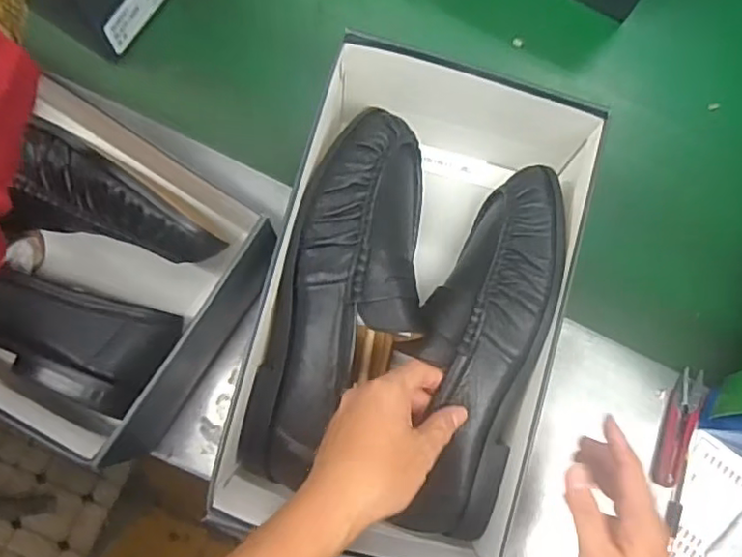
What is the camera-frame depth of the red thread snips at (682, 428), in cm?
53.4
